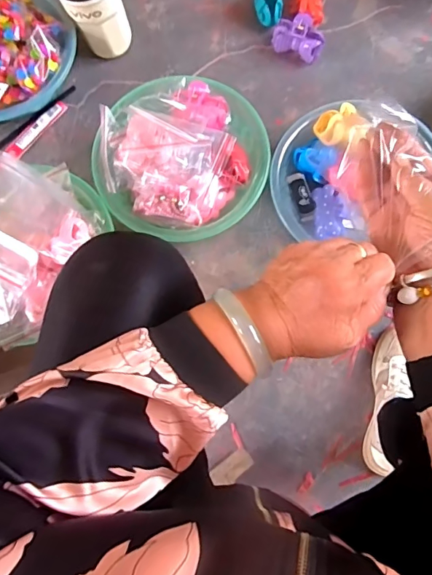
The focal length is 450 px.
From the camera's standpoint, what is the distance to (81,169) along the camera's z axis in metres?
0.703

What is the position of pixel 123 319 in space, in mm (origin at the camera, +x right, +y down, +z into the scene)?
(-76, 25, 380)

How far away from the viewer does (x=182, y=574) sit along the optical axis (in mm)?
234

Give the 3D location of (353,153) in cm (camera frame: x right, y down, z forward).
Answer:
(12.4, -12.1, 38.5)

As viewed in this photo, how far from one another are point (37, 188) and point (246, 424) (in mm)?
507

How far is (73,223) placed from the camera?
57.6cm

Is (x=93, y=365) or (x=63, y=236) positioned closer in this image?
(x=93, y=365)

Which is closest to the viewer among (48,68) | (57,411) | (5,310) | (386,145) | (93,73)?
(57,411)

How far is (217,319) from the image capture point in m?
0.321

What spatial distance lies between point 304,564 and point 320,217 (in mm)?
460

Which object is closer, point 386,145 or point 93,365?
point 93,365

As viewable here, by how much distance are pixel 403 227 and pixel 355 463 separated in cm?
55.3

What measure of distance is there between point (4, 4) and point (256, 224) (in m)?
0.465

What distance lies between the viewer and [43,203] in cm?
58.9

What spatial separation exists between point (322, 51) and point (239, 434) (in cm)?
66.1

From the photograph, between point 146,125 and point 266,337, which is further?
point 146,125

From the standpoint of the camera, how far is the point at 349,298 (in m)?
0.299

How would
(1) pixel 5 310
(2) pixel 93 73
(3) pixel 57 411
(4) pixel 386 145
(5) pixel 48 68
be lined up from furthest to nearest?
(2) pixel 93 73 → (5) pixel 48 68 → (1) pixel 5 310 → (4) pixel 386 145 → (3) pixel 57 411

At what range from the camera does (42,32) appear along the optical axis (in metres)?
0.644

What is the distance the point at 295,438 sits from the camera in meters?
0.769

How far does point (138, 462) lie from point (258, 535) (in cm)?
10.0

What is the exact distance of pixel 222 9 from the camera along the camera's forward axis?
2.401ft

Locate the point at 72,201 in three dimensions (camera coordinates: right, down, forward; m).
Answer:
(-0.192, -0.118, 0.616)
